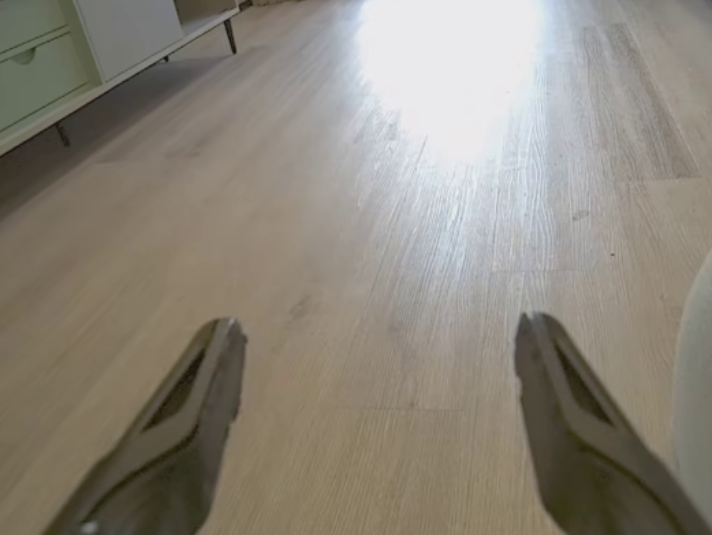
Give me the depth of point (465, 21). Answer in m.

around 2.372 meters

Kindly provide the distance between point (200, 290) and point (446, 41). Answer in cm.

around 143.3 centimeters

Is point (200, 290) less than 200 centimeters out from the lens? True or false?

true

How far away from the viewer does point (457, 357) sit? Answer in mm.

around 865 millimeters

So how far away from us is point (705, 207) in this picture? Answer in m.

around 1.044 meters

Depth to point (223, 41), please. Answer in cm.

around 275.8 centimeters

